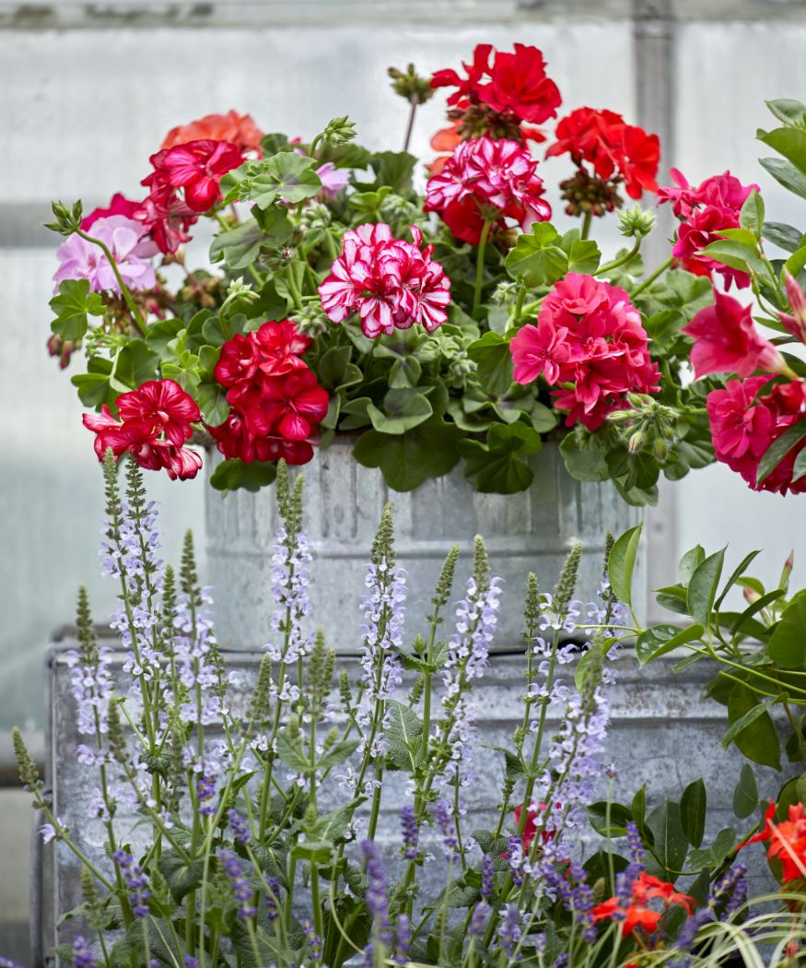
How wide should I open the fingers to get around the pale pink geranium flower at [386, 283]? (in m) Answer: Best guess: 0.10 m.
open gripper how much for the geranium flower cluster at [586, 349]? (in m) Answer: Somewhere near 0.11 m.
Which of these two is the bigger thing: the orange flower at [641, 905], the galvanized metal planter at [416, 543]? Answer: Looks like the galvanized metal planter.
What is the longest dimension of the glossy green leaf at [410, 453]? (in m) Answer: Looks like 0.09 m.
How far does the camera sit from the glossy green leaf at [410, 453]? (in m) Answer: Somewhere near 1.53 m.
